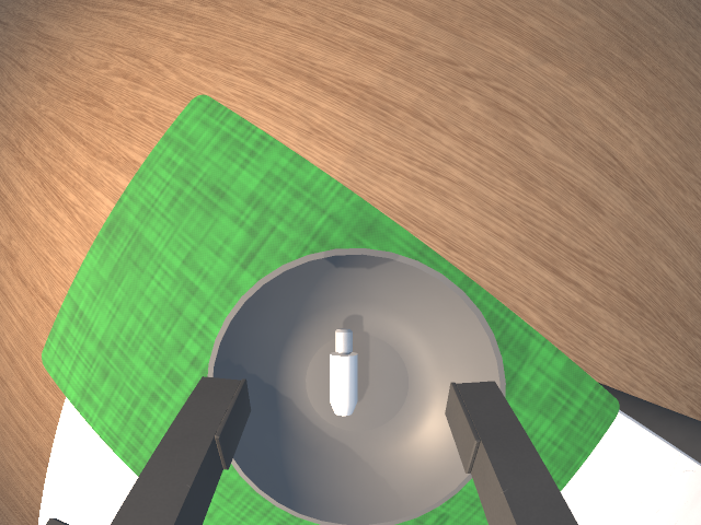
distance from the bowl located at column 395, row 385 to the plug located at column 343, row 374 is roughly 3.5 centimeters
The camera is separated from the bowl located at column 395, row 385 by 19.8 centimeters.
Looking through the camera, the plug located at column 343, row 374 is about 18.4 centimeters away.
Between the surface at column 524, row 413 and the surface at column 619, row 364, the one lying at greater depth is the surface at column 619, row 364.
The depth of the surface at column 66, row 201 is 120.6 centimeters.
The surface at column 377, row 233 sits 21.0 centimeters from the camera.
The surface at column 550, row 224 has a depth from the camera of 107.9 centimeters.
